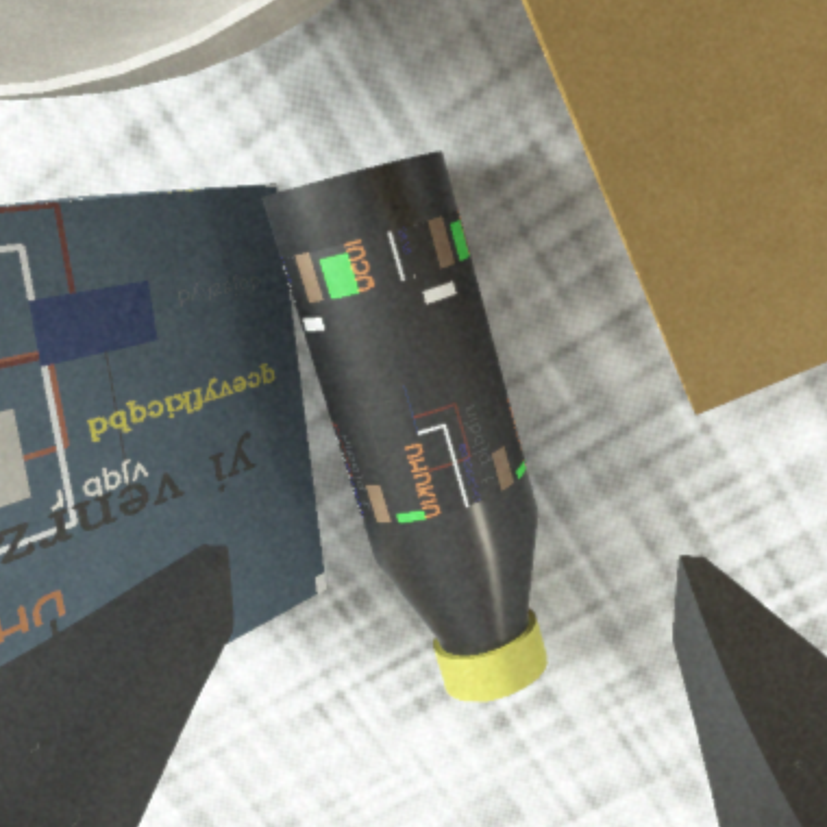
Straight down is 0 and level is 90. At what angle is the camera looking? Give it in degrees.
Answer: 18°
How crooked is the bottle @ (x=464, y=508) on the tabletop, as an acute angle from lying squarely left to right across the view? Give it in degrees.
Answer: 74°
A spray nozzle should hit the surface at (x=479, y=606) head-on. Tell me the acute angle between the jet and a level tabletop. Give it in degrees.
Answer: 65°
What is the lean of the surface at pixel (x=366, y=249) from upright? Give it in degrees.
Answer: 82°
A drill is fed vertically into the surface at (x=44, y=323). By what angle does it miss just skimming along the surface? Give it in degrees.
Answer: 31°
